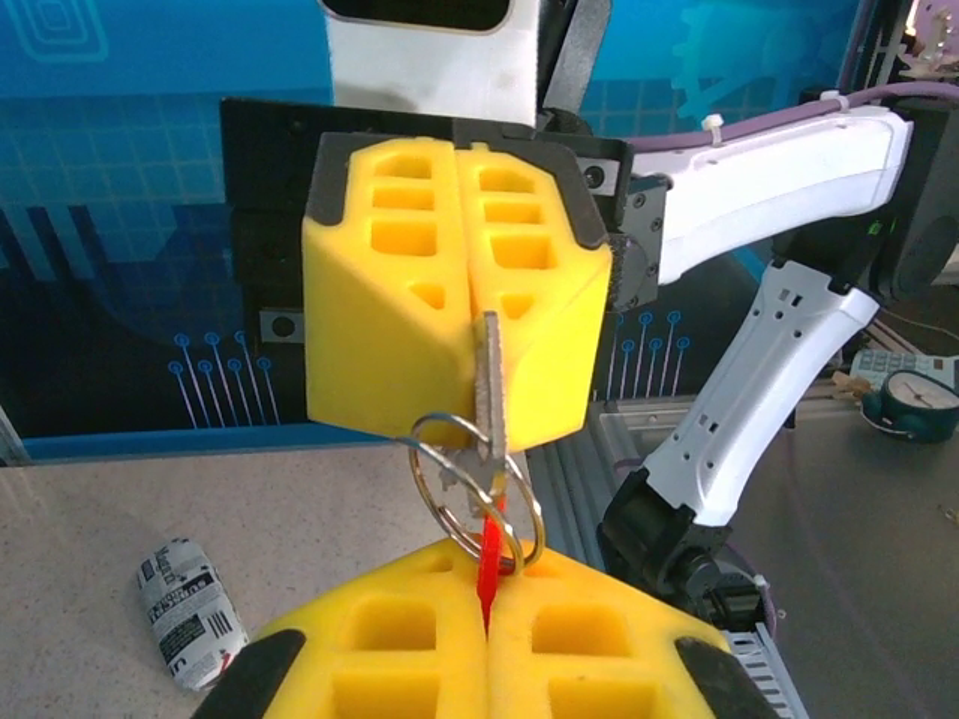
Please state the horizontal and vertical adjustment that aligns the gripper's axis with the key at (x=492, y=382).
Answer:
right by 0.0 cm and up by 3.8 cm
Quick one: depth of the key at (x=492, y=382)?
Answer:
approx. 7.1 cm
